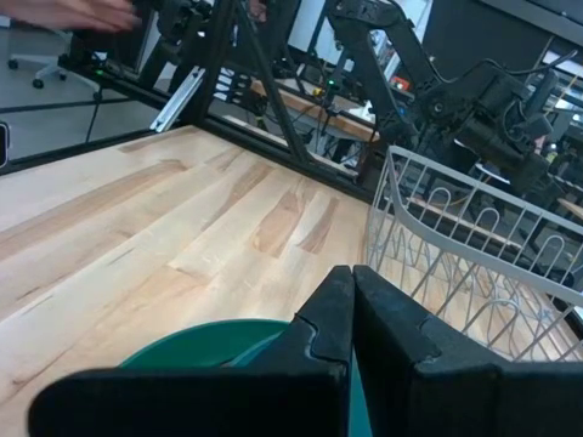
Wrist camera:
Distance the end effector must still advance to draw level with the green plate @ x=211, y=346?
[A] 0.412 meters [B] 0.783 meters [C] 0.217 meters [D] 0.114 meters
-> [D]
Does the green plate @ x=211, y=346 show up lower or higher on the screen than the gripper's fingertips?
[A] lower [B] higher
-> [A]
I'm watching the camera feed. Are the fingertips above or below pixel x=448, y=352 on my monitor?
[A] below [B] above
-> [B]
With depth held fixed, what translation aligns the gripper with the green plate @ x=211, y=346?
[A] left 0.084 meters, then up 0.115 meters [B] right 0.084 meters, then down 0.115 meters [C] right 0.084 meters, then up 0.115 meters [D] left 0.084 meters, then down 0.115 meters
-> [D]
